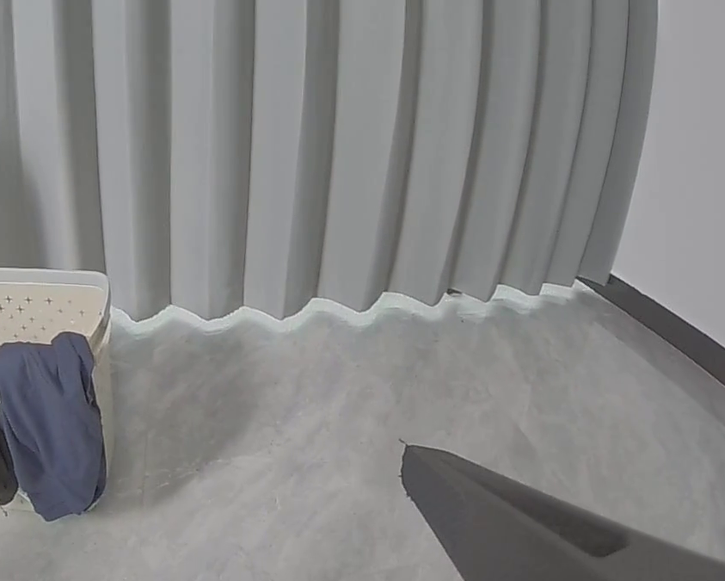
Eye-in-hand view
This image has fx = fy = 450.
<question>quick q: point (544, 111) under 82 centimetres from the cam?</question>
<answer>nope</answer>
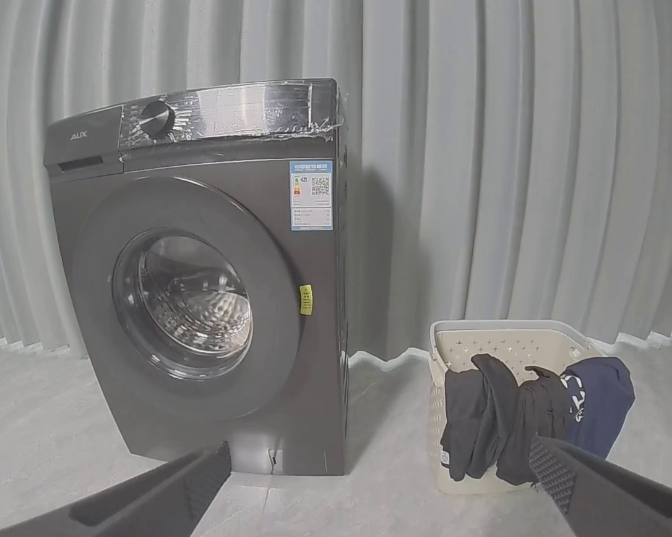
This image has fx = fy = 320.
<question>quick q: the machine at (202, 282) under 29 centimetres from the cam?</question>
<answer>nope</answer>
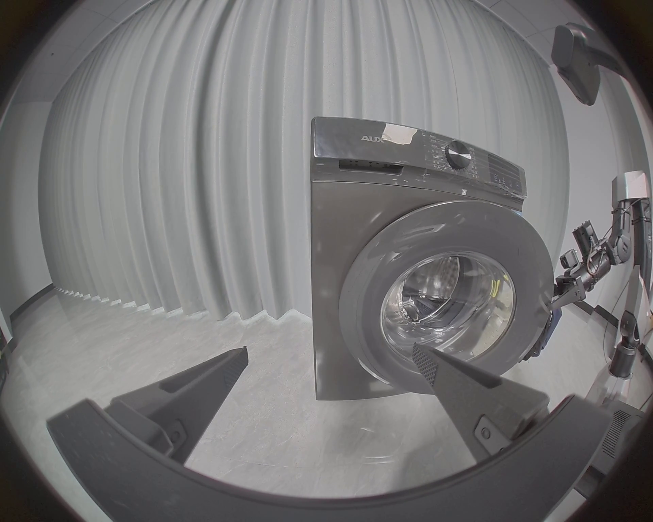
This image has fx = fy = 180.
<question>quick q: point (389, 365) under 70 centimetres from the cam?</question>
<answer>yep</answer>
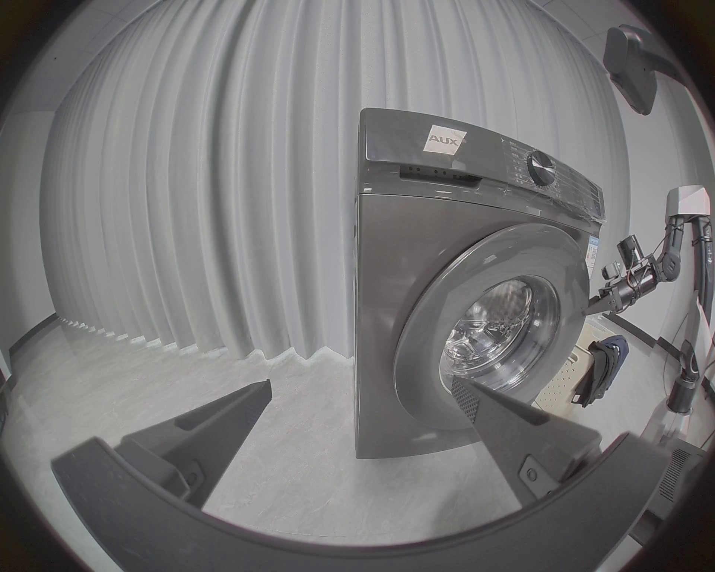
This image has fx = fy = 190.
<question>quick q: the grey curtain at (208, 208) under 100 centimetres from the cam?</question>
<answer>yep</answer>
